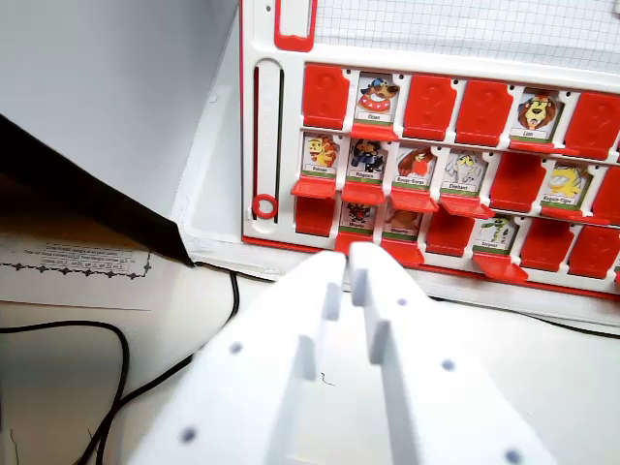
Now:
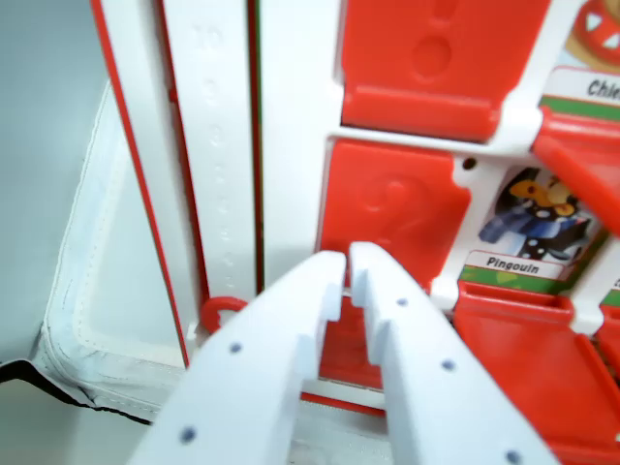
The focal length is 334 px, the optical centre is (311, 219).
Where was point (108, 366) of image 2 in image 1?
[201, 244]
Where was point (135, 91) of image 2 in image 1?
[246, 115]
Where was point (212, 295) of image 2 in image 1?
[258, 194]
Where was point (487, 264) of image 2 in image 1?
[356, 175]
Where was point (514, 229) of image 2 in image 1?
[361, 160]
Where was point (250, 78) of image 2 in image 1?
[279, 112]
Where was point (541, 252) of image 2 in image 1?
[371, 169]
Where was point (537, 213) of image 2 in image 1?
[366, 154]
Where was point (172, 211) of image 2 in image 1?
[250, 155]
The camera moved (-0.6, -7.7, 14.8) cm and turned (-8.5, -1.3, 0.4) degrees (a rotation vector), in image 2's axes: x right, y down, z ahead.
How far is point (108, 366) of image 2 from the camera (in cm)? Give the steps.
In image 1: (201, 244)
Lens distortion: small
With the camera's turn undone = (201, 244) rotated by (8.5, 1.3, -0.4) degrees = (209, 195)
Disparity in y = 195 - 366 = -171 px
Pixels from centre = 195 - 219 = -24 px
Depth = (focal length * move down - pixels from centre * move ahead) / disparity = (334 * (-7.7) - (-24) * 14.8) / (-171) = (-2571.8 - (-355.2)) / (-171) = -2216.6 / (-171) = 13.0 cm
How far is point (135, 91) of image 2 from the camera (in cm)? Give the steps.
In image 1: (246, 115)
Lens distortion: small
With the camera's turn undone = (246, 115) rotated by (8.5, 1.3, -0.4) degrees = (249, 59)
Disparity in x = 249 - 135 = 114 px
Pixels from centre = 249 - 311 = -62 px
Depth = (focal length * move right - pixels from centre * move ahead) / disparity = (334 * (-0.6) - (-62) * 14.8) / 114 = (-200.4 - (-917.6)) / 114 = 717.2 / 114 = 6.3 cm
